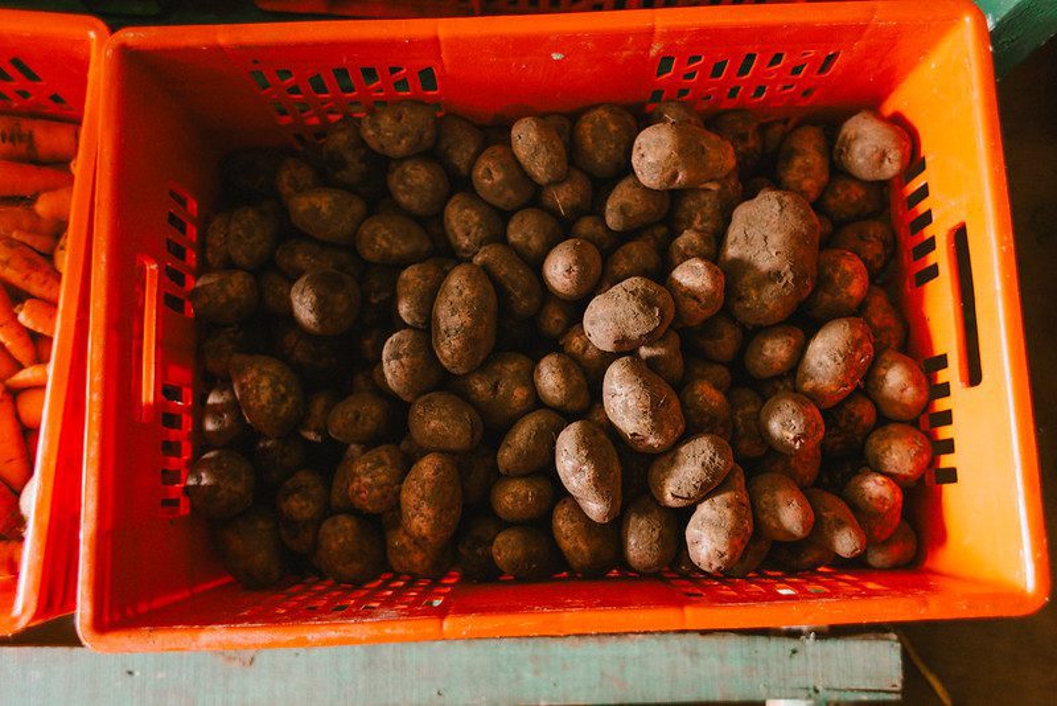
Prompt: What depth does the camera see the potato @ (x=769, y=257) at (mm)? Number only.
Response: 647

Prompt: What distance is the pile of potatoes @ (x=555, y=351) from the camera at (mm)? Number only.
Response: 699

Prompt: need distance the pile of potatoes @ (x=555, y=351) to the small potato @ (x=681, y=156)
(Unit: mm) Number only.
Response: 169

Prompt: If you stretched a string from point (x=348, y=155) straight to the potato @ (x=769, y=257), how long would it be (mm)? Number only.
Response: 320

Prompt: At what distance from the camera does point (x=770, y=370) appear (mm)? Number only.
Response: 671

